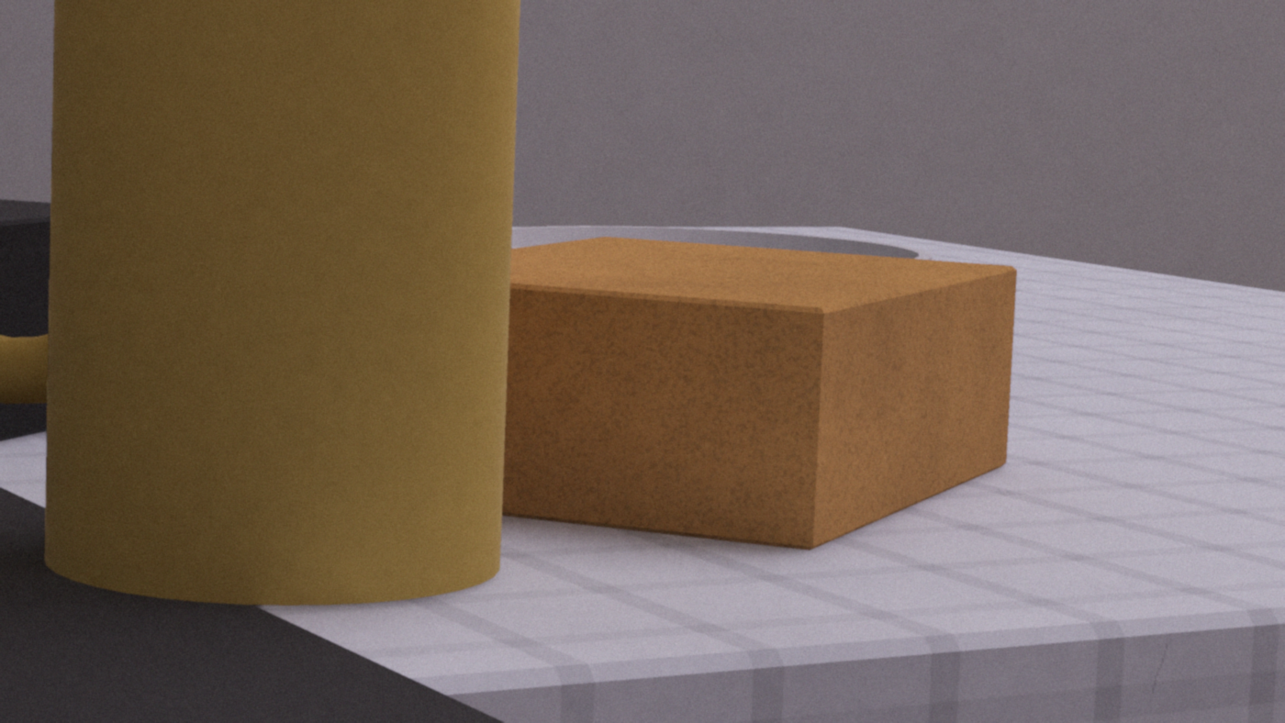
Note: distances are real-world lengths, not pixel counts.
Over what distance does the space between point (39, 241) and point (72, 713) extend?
0.23 m

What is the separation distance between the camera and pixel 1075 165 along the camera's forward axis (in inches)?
145.29

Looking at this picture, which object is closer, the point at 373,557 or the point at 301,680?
the point at 301,680

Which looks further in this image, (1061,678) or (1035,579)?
(1035,579)

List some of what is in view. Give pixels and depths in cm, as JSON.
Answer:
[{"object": "box", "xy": [748, 386], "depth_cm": 47.4}]

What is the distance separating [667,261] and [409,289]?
13.8cm

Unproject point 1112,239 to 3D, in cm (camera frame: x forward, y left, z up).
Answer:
(370.1, -58.0, 15.0)

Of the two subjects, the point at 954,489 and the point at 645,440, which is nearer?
the point at 645,440

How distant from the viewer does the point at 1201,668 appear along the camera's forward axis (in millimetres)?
434

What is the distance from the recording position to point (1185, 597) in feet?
1.47

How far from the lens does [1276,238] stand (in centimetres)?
370.1

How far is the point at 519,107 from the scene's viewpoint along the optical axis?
12.078 ft

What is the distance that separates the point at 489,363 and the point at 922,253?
0.25m

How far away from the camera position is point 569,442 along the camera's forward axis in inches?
19.18

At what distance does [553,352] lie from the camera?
1.597ft

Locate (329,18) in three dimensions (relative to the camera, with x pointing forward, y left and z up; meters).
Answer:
(0.404, 0.042, 0.046)

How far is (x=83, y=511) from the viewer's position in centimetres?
42.1

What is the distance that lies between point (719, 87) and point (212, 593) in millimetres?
3291
